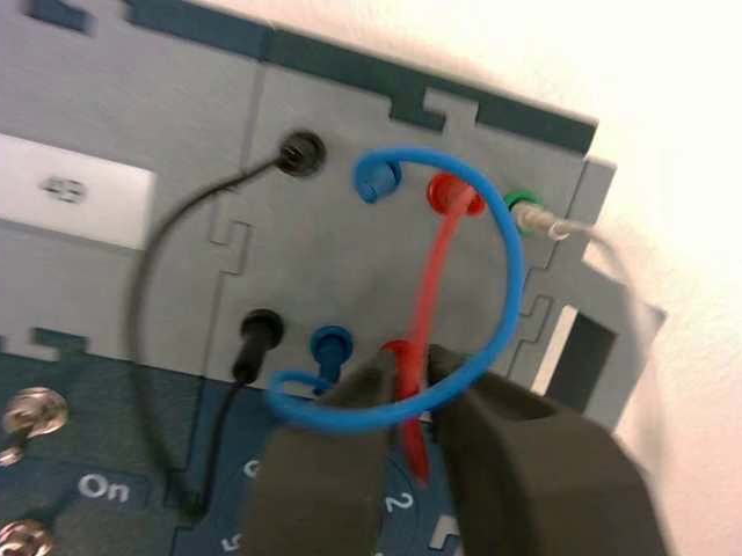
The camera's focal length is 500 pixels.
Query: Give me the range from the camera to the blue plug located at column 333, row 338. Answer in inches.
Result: That's 6.3 in.
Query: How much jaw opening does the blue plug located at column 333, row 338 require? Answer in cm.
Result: Maybe 1.2 cm.
